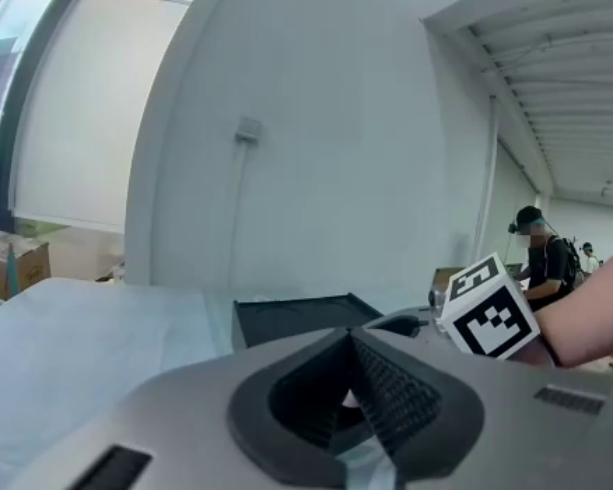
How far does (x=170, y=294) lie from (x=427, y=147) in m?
1.41

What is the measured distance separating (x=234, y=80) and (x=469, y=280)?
91.0cm

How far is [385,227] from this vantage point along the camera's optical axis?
1.07 metres

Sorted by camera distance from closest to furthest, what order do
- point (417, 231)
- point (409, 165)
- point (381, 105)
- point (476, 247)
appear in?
point (381, 105), point (409, 165), point (417, 231), point (476, 247)

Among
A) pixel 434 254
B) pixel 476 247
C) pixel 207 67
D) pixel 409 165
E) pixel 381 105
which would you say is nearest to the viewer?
pixel 207 67

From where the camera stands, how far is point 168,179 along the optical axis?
2.172 feet

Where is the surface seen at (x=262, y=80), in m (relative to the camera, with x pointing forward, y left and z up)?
(0.680, 0.191, 0.622)

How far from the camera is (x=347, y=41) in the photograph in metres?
0.73

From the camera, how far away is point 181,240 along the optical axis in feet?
2.38

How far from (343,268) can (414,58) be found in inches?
52.07

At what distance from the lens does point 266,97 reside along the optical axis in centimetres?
70.5

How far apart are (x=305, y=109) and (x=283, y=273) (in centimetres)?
69.1

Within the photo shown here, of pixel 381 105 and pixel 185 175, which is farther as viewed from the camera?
pixel 381 105

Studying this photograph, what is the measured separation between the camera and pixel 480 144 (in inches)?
51.66

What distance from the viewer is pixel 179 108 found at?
0.61 m

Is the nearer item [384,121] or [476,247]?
[384,121]

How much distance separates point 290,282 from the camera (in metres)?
0.93

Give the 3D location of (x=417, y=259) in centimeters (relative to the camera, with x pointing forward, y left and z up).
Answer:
(124.0, -71.2, -10.4)

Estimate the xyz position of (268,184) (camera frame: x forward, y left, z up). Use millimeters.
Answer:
(796, 151, 232)

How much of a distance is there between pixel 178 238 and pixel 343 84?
0.93m

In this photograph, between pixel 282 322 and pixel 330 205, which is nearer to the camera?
pixel 282 322

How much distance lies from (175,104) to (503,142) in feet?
10.42

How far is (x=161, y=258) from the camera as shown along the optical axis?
0.71 meters
